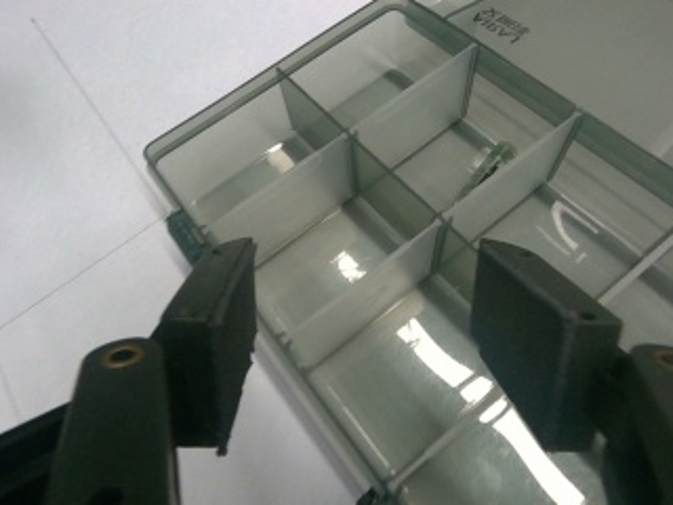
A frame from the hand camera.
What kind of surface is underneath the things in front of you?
They are on a white surface with thin lines on it.
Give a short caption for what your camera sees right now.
Gripper above a divided clear plastic organizer
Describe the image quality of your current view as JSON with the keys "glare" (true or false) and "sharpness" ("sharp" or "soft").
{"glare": true, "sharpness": "soft"}
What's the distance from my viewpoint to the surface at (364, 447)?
0.157 meters.
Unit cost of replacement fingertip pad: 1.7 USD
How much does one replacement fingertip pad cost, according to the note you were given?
One replacement fingertip pad costs 1.7 USD.
